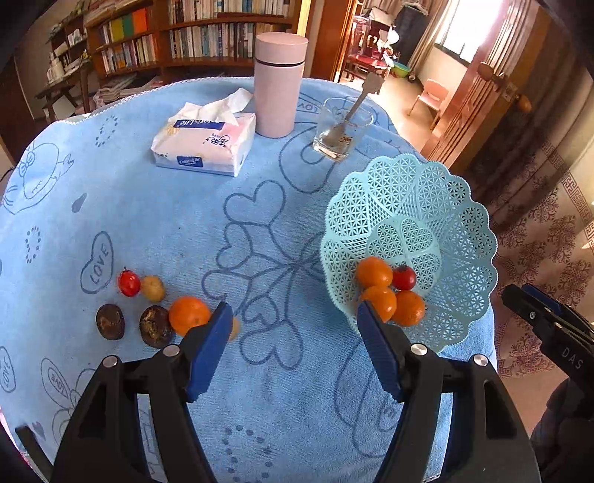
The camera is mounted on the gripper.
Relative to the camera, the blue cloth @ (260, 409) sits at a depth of 17.3 cm.
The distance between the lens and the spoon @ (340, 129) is 26.3 cm.
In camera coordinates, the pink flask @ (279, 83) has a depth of 23.2 cm.
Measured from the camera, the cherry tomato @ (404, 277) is 21.6 cm away.
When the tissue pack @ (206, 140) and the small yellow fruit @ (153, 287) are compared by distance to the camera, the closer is the small yellow fruit.
